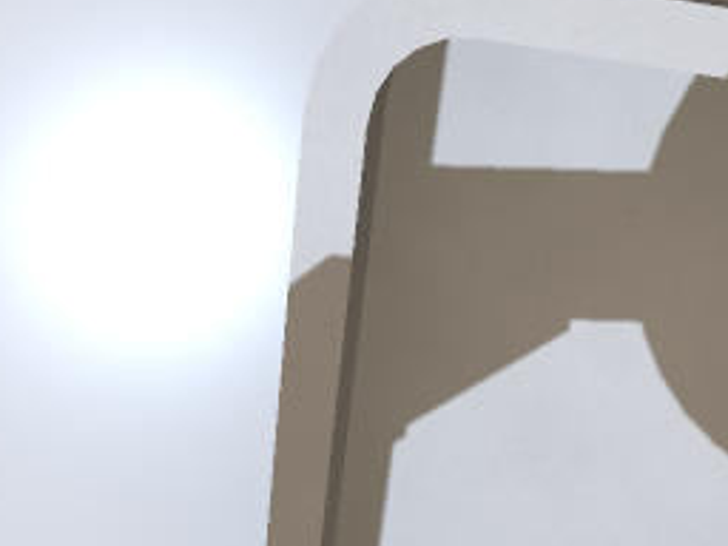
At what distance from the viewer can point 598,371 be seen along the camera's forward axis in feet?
0.494

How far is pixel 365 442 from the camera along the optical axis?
0.521ft

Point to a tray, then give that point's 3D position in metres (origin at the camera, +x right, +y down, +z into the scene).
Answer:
(720, 413), at (0.054, 0.021, 0.150)

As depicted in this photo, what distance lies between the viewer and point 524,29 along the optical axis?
0.379 ft

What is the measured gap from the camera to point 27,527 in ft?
0.573
